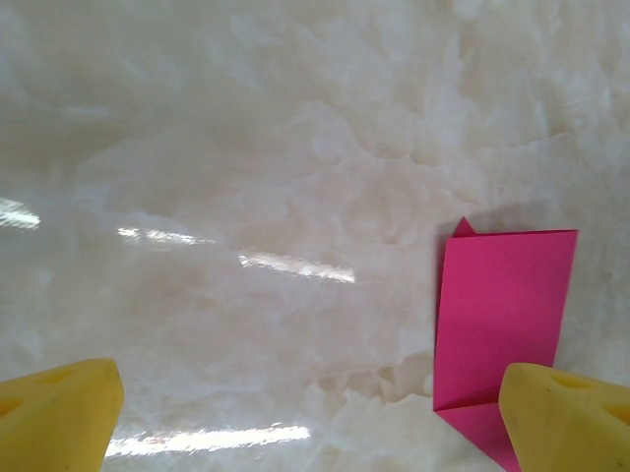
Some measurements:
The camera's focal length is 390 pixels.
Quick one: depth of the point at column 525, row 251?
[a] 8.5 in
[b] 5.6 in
[a] 8.5 in
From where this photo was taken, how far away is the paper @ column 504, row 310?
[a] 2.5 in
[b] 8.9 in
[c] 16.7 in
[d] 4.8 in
[b] 8.9 in
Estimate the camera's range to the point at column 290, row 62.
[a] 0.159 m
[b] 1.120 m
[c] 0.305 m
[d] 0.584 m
[a] 0.159 m
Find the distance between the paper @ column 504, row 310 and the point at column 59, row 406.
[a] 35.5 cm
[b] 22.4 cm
[b] 22.4 cm
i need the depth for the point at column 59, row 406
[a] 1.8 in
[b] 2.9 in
[b] 2.9 in
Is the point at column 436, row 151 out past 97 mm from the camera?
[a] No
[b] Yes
[b] Yes
